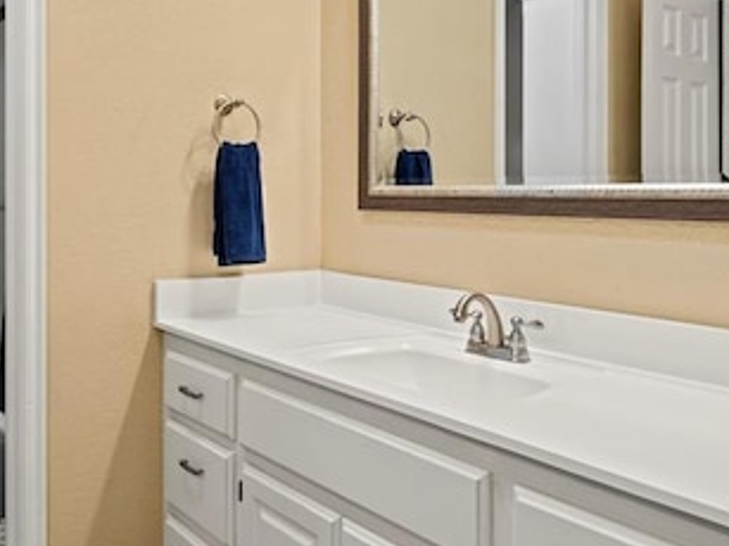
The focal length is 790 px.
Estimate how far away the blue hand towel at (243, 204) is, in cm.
208.6
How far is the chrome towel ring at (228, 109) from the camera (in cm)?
217.8
